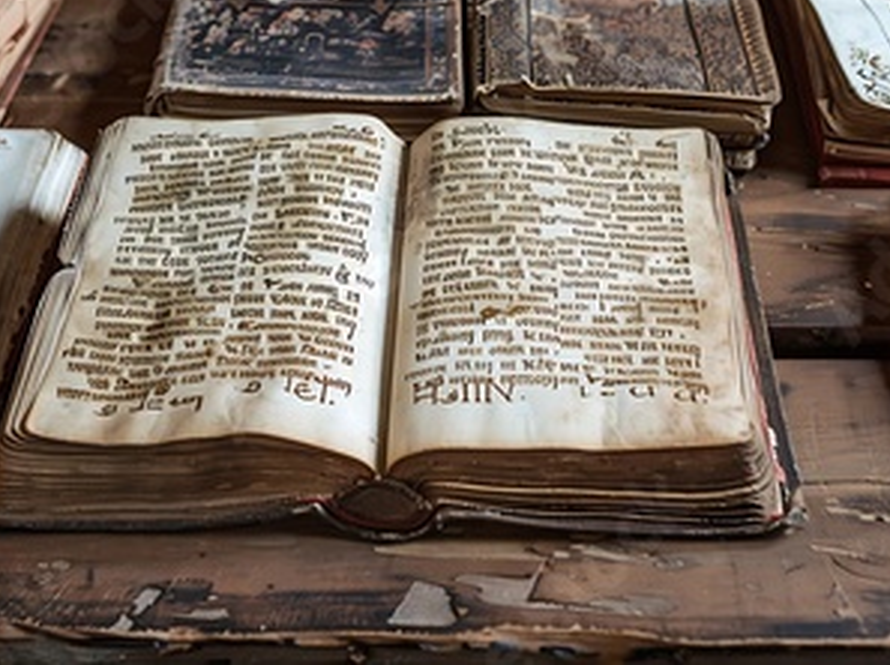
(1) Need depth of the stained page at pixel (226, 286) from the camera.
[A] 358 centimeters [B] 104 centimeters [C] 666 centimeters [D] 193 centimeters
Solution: B
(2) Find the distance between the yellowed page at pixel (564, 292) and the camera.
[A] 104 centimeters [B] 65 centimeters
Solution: A
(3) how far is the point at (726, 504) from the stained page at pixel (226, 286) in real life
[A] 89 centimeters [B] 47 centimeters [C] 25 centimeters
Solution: C
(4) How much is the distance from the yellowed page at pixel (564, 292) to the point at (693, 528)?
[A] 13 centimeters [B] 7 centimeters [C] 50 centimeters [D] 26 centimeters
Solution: A
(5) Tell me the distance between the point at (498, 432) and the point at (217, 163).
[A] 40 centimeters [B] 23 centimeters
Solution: B
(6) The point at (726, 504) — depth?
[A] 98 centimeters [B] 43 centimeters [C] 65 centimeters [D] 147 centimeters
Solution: A
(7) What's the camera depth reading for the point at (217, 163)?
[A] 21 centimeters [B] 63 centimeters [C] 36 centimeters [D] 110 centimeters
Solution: D
